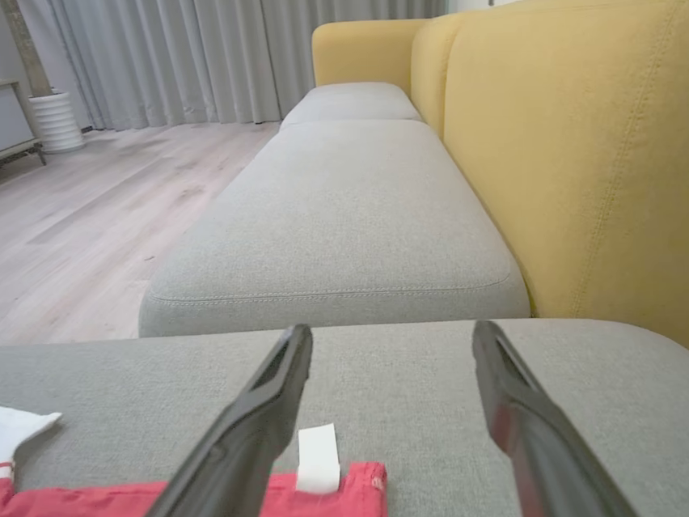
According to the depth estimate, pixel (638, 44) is 38.4 centimetres from the camera.
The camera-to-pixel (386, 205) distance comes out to 70.1 centimetres.
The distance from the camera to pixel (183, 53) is 336.9 centimetres.
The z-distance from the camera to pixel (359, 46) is 247.2 centimetres.
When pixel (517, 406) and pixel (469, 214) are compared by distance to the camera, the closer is pixel (517, 406).
